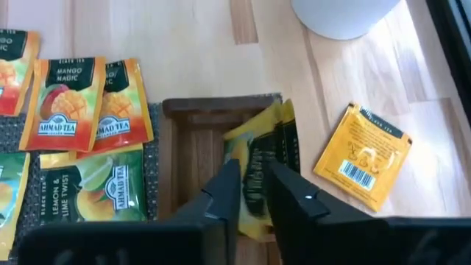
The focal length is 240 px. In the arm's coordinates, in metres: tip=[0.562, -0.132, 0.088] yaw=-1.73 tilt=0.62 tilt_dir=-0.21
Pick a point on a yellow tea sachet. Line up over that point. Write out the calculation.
Yellow tea sachet: pixel (360, 162)
Where the gripper would land: (253, 174)
Gap right in the image ≈ 0.100 m
Gap up in the image ≈ 0.016 m
Image right, in the arm's axes = (cos(yaw), sin(yaw)) = (cos(-1.73), sin(-1.73)) = (-0.159, -0.987)
Image up, in the arm's axes = (-sin(yaw), cos(yaw)) = (0.987, -0.159)
Move = gap right · image right + gap up · image up = 0.100 · (-0.159, -0.987) + 0.016 · (0.987, -0.159) = (0.000, -0.101) m
Goal = tip + move = (0.562, -0.132) + (0.000, -0.101) = (0.562, -0.233) m
Distance to move = √(0.000² + (-0.101)²) = 0.101 m
Lined up before moving (within 0.02 m)? 0.101 ≥ 0.02, so no
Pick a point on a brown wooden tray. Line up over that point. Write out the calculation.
Brown wooden tray: pixel (195, 118)
Where the gripper would land: (253, 174)
Gap right in the image ≈ -0.039 m
Gap up in the image ≈ 0.049 m
Image right, in the arm's axes = (cos(yaw), sin(yaw)) = (cos(-1.73), sin(-1.73)) = (-0.159, -0.987)
Image up, in the arm's axes = (-sin(yaw), cos(yaw)) = (0.987, -0.159)
Move = gap right · image right + gap up · image up = -0.039 · (-0.159, -0.987) + 0.049 · (0.987, -0.159) = (0.055, 0.031) m
Goal = tip + move = (0.562, -0.132) + (0.055, 0.031) = (0.617, -0.101) m
Distance to move = √(0.055² + 0.031²) = 0.063 m
Lined up before moving (within 0.02 m)? 0.063 ≥ 0.02, so no
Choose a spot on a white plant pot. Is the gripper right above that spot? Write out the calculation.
White plant pot: pixel (341, 19)
Where the gripper would land: (253, 174)
Gap right in the image ≈ 0.082 m
Gap up in the image ≈ 0.134 m
Image right, in the arm's axes = (cos(yaw), sin(yaw)) = (cos(-1.73), sin(-1.73)) = (-0.159, -0.987)
Image up, in the arm's axes = (-sin(yaw), cos(yaw)) = (0.987, -0.159)
Move = gap right · image right + gap up · image up = 0.082 · (-0.159, -0.987) + 0.134 · (0.987, -0.159) = (0.119, -0.102) m
Goal = tip + move = (0.562, -0.132) + (0.119, -0.102) = (0.681, -0.234) m
Distance to move = √(0.119² + (-0.102)²) = 0.157 m
Lined up (within 0.02 m)? 0.157 ≥ 0.02, so no
